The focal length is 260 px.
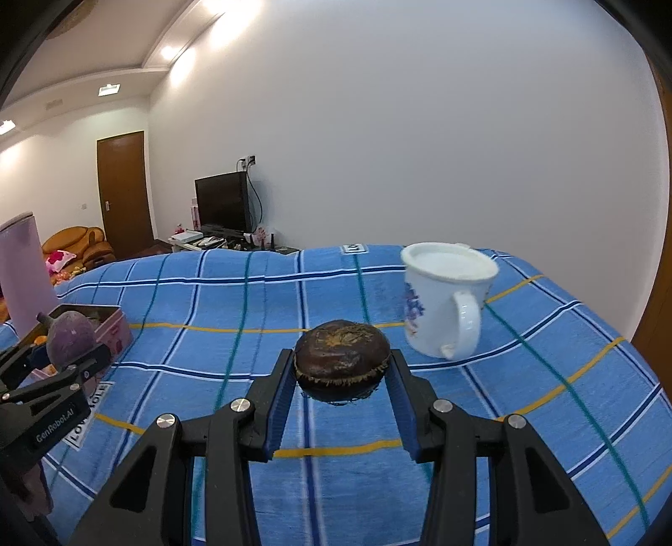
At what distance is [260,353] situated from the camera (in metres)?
0.26

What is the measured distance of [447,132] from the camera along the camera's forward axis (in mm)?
903

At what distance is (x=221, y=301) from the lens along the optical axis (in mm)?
327

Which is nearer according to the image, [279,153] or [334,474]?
[334,474]

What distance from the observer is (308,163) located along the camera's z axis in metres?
1.39

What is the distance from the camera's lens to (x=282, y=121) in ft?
4.49

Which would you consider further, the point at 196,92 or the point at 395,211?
the point at 196,92

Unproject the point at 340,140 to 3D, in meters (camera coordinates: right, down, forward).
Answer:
(0.004, -0.799, 1.217)

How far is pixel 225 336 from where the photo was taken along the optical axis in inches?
11.08

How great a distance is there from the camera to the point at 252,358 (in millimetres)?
250

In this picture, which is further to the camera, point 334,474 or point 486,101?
point 486,101

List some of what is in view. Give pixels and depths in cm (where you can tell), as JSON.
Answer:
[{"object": "flat dark brown water chestnut", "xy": [342, 361]}, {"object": "white mug", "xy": [445, 303], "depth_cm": 21.6}]

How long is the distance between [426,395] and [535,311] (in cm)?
26.8

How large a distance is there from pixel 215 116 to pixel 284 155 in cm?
104.4

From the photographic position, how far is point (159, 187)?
9.531ft

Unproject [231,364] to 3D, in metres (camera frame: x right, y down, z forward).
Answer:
(-0.110, 0.076, 0.238)

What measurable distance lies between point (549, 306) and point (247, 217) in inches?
70.66

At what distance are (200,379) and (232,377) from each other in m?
0.03
